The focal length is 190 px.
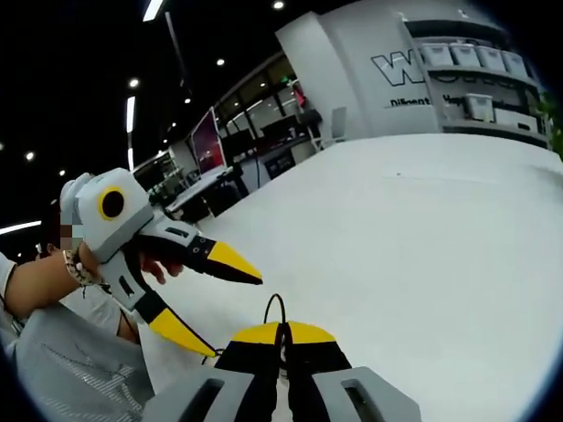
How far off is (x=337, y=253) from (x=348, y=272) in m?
0.041

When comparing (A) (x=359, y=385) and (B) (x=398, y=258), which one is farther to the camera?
(B) (x=398, y=258)

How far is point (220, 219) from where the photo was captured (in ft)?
1.879

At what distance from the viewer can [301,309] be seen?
0.612 ft

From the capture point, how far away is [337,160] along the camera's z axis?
0.713 meters

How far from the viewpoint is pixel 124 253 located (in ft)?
0.415

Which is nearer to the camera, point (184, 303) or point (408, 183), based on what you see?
point (184, 303)

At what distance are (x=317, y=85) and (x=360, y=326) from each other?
8.676 ft

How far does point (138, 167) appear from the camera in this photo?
389.7 centimetres

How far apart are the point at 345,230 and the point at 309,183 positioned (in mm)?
300

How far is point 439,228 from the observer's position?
198 mm

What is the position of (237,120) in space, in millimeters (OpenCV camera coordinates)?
(-995, -2070, 3960)

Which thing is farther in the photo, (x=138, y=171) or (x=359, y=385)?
(x=138, y=171)

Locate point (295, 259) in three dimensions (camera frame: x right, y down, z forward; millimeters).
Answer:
(20, 69, 267)

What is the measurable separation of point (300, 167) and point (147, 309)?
30.23 inches

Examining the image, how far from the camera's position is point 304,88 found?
2.241 meters

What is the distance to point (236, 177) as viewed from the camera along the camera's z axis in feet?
2.497

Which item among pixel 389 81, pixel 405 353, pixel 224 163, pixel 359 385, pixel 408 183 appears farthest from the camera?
pixel 389 81

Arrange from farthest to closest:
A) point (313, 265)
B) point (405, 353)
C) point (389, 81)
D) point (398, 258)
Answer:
point (389, 81), point (313, 265), point (398, 258), point (405, 353)

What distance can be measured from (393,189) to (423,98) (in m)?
2.243

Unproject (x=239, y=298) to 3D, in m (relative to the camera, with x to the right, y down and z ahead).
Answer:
(-0.056, 0.115, 0.235)

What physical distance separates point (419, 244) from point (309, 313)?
159mm

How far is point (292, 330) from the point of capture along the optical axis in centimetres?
8.7
